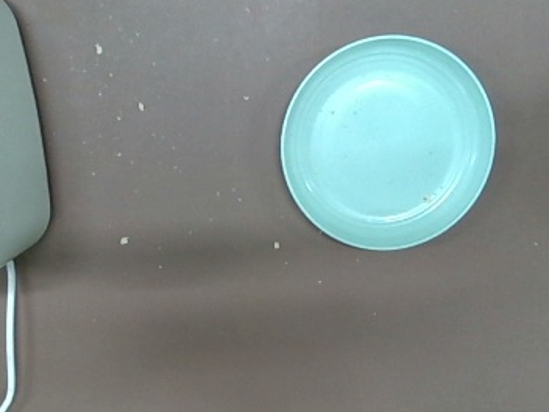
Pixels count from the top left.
**Question:** Turning the picture 90 degrees clockwise into portrait, which half would hold the blue plate at (x=389, y=127), the top or bottom?
**Answer:** bottom

**Question:** To centre the blue plate at (x=389, y=127) in the photo, should the camera be panned left or right?
**Answer:** right

